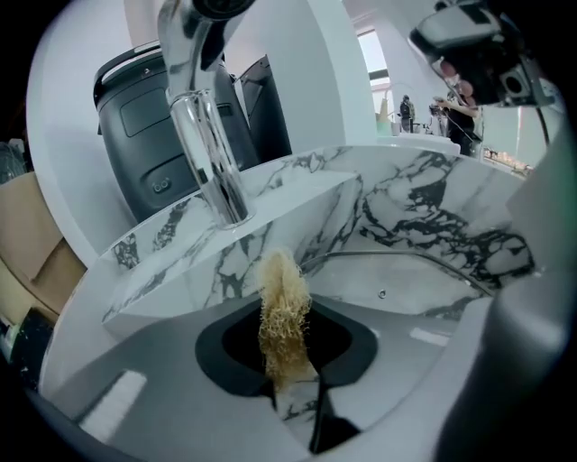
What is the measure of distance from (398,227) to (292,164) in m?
0.202

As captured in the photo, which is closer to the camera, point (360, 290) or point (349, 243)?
point (360, 290)

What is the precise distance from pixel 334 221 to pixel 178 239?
0.702 ft

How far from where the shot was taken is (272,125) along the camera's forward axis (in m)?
0.628

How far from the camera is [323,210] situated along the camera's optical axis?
6.58 inches

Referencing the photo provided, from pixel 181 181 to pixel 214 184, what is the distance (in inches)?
15.06

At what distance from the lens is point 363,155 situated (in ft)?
0.578

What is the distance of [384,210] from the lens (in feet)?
0.628

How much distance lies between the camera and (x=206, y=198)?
122 millimetres

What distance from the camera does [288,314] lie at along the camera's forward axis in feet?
0.239

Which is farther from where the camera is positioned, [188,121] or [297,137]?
[297,137]

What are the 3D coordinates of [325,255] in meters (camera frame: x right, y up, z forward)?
(0.066, -0.044, 0.212)

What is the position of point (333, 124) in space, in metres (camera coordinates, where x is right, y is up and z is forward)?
(0.126, 0.270, 0.288)

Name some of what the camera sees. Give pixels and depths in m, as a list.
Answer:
- tan loofah scrubber [283,307]: 0.074 m
- chrome faucet [204,135]: 0.091 m

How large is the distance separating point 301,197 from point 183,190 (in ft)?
1.375

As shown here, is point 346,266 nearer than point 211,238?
No

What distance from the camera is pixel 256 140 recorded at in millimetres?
770

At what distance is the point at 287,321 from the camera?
0.073m
